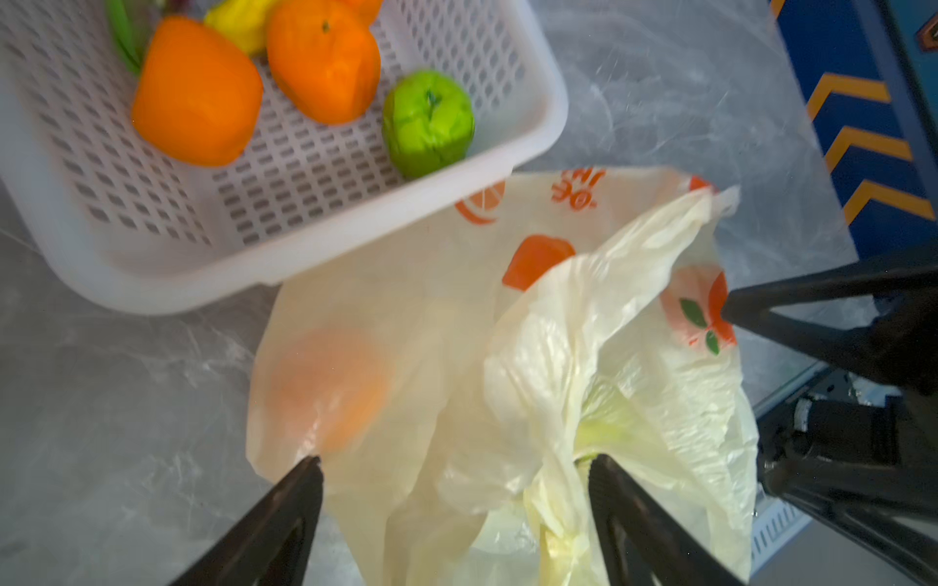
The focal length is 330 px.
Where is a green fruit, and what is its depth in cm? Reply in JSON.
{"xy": [428, 127], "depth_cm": 21.9}
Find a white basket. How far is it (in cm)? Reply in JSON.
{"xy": [158, 235], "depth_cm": 17.1}
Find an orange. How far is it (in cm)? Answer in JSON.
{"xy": [200, 90], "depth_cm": 17.9}
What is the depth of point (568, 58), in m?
0.353
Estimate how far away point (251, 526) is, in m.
0.068
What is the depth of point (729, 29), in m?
0.445
